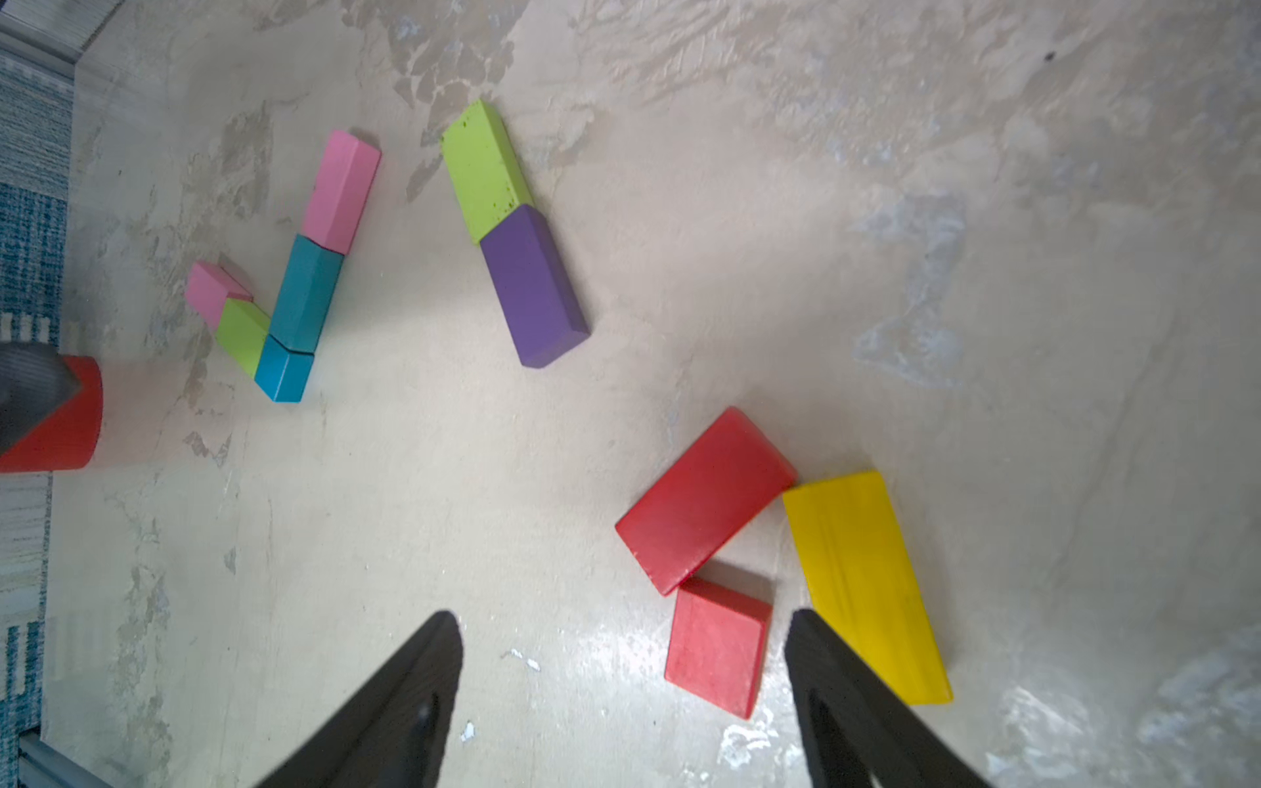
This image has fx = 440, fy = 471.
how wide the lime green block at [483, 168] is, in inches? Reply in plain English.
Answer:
Edge to edge, the lime green block at [483, 168] spans 1.3 inches.
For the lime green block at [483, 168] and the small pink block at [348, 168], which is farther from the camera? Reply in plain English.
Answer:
Of the lime green block at [483, 168] and the small pink block at [348, 168], the more distant from the viewpoint is the small pink block.
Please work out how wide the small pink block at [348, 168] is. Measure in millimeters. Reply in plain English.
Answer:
The estimated width of the small pink block at [348, 168] is 30 millimeters.
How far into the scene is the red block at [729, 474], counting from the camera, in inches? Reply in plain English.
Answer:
The red block at [729, 474] is at a depth of 5.9 inches.
